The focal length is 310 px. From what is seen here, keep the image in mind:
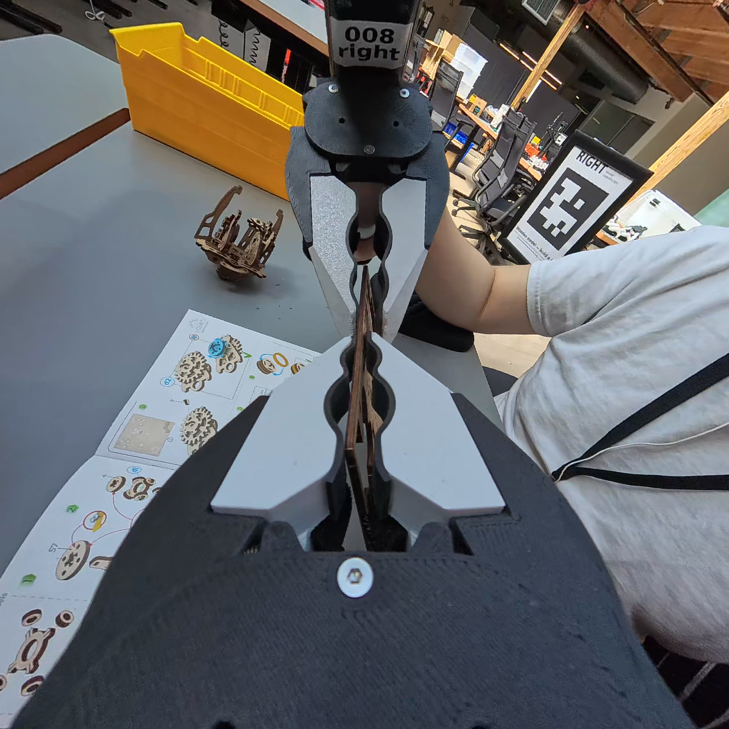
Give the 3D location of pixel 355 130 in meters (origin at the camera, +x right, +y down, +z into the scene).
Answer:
(-0.005, -0.130, 0.169)

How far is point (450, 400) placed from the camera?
0.306 feet

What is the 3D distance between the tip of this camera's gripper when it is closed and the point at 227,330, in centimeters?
20.7

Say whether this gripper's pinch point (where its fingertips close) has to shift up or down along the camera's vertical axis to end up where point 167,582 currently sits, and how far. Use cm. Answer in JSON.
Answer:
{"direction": "down", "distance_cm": 5.2}

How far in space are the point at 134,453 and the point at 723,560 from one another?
0.459m

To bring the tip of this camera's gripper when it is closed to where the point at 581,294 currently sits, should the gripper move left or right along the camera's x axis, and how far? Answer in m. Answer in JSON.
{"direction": "right", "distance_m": 0.272}

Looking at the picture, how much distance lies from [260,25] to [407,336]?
5.371 feet

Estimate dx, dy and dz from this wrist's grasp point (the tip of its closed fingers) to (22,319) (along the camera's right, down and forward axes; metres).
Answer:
(-0.259, -0.020, 0.079)

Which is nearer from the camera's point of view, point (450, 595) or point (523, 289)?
point (450, 595)

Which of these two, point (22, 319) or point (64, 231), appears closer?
point (22, 319)

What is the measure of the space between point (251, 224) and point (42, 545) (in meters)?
0.280

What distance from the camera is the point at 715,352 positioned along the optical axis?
0.937ft

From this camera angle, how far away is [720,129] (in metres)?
4.147

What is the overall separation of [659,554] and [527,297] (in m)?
0.298

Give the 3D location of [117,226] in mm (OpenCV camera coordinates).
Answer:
(-263, -147, 326)

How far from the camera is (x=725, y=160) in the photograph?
4241 mm

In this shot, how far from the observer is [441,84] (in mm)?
3112

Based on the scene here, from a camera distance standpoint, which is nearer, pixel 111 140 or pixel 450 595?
pixel 450 595

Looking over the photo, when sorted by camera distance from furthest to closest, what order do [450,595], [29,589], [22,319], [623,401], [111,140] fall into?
[111,140], [623,401], [22,319], [29,589], [450,595]

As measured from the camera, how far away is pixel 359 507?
10.2cm

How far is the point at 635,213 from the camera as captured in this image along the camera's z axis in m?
3.359

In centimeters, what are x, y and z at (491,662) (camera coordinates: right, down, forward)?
(1.7, 4.0, 4.1)

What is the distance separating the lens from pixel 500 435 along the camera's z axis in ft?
0.266

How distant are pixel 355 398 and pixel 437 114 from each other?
13.975ft

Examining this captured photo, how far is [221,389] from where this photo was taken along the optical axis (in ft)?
0.877

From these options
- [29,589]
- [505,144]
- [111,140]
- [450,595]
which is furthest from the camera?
[505,144]

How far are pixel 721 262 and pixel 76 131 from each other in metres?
0.743
